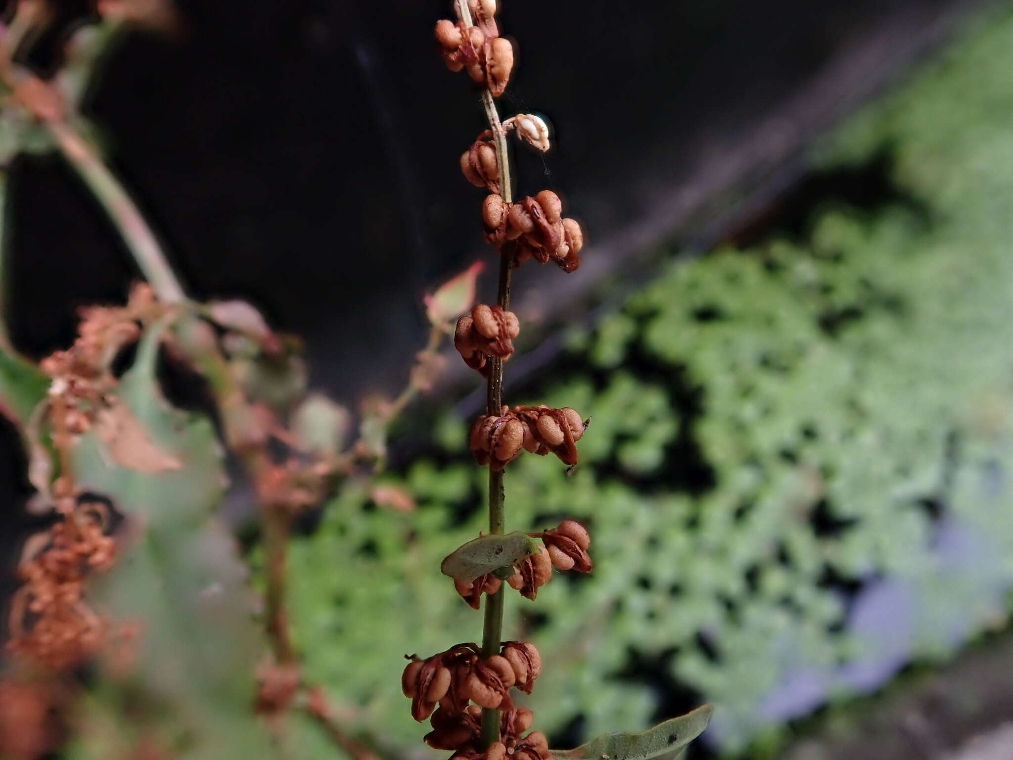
Measure the width of the dried brown seed cluster at x=62, y=591 from the image. Round it. Tell me briefly. Looks like 1cm.
What is the direct line distance between the withered leaf at x=131, y=441 and the dried brown seed cluster at x=62, y=591? Round it. Tell me briefly. Estimated: 2cm.
Which is closer to the camera if you compare the dried brown seed cluster at x=62, y=591 and the green leaf at x=488, y=555? Answer in a sentence. The green leaf sits closer.
